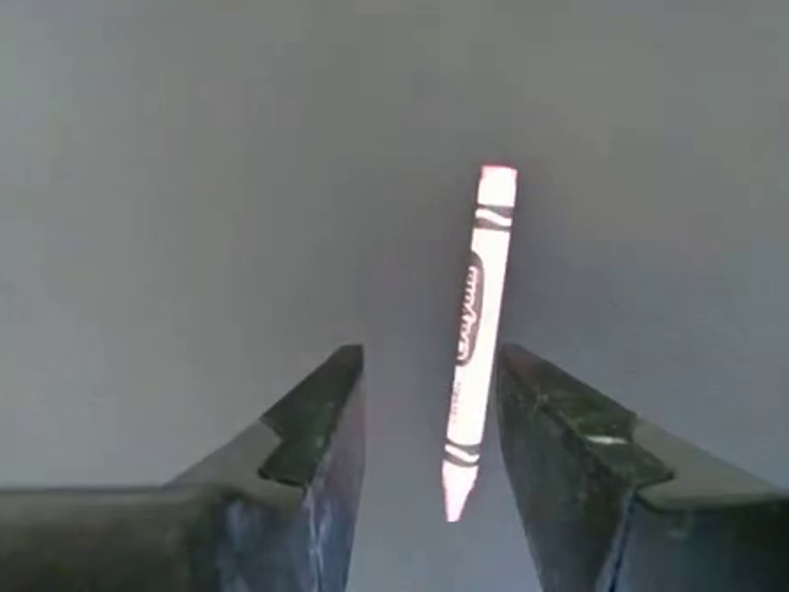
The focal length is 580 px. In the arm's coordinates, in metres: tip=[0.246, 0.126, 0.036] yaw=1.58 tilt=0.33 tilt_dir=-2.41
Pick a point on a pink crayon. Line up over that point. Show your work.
Pink crayon: pixel (471, 335)
Going straight down, the gripper lands at: (458, 331)
Gap right in the picture: about 0.004 m
Gap up in the picture: about -0.001 m
Picture right, in the arm's axes = (cos(yaw), sin(yaw)) = (cos(1.58), sin(1.58)) = (-0.009, 1.000)
Picture up, in the arm's axes = (-sin(yaw), cos(yaw)) = (-1.000, -0.009)
Move = gap right * picture right + gap up * picture up = 0.004 * (-0.009, 1.000) + (-0.001) * (-1.000, -0.009) = (0.001, 0.004) m
Goal = tip + move = (0.246, 0.126) + (0.001, 0.004) = (0.247, 0.130) m
Length of the move = sqrt(0.001^2 + 0.004^2) = 0.004 m
Already lined up (within 0.02 m)? 0.004 < 0.02, so yes
